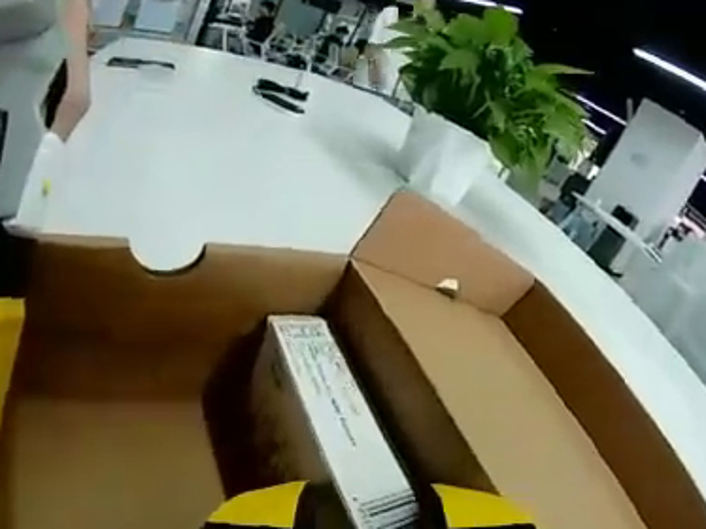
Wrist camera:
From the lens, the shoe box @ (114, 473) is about 0.129 m away.
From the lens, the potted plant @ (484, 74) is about 0.515 m away.
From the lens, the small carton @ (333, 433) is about 0.121 m away.
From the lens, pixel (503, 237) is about 0.653 m away.
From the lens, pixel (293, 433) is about 0.132 m away.
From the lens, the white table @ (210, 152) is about 0.448 m away.
